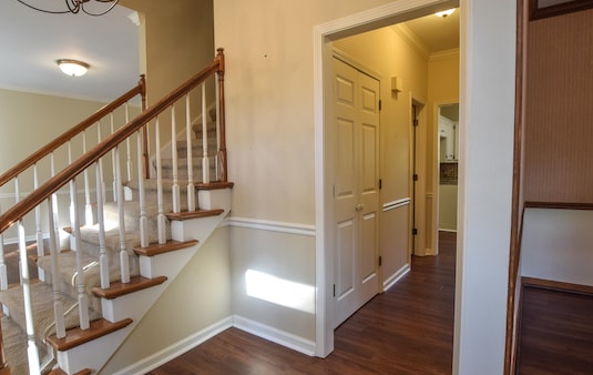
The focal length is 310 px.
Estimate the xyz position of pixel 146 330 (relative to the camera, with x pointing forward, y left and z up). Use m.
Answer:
(1.93, 0.93, -0.89)

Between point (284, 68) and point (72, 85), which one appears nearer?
point (284, 68)

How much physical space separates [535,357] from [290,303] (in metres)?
1.54

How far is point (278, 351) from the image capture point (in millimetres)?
2137

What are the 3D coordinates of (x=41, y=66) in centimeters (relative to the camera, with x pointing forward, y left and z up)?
(431, 356, 169)

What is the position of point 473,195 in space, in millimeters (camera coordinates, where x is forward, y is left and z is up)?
(904, -509, -24)

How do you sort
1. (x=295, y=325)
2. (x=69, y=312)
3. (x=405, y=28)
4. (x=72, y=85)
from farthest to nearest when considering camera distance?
1. (x=72, y=85)
2. (x=405, y=28)
3. (x=295, y=325)
4. (x=69, y=312)

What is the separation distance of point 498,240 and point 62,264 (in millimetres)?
2481

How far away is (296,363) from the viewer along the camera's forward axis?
2.00 metres

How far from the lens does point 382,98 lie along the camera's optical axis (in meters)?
3.01

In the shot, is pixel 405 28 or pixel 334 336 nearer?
pixel 334 336

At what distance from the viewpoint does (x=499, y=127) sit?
33.7 inches

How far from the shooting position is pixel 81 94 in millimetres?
6004

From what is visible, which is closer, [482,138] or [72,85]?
[482,138]

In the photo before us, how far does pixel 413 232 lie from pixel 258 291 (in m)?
2.78

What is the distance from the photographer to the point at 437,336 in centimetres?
228

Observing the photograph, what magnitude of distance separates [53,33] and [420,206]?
15.6 feet

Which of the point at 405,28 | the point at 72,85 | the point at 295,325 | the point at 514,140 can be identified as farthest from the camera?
the point at 72,85

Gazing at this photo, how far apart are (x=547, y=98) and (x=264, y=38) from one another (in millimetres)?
2636

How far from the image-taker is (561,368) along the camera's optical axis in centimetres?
180

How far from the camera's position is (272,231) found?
2.24 metres

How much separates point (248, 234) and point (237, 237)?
12 centimetres

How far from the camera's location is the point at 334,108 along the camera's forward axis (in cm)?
213
